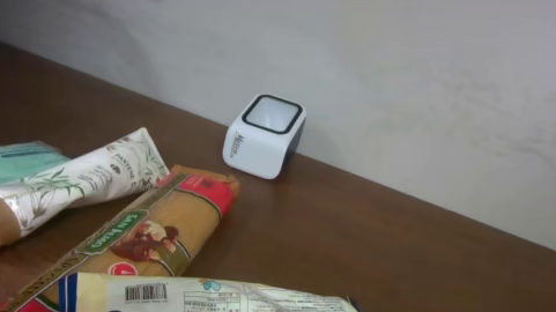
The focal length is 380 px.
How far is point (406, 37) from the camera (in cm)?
53.9
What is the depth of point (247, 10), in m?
0.599
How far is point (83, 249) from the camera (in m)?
0.294
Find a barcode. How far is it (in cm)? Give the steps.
Position in the image: (152, 290)
Endpoints: (125, 293), (165, 291)
Size in pixels = √((165 − 125)² + (293 − 291)²) = 40 px
Physical size ≈ 2.5 cm
Distance from the camera = focal length × physical size ÷ size in pixels = 380 × 2.5 ÷ 40 = 23.8 cm
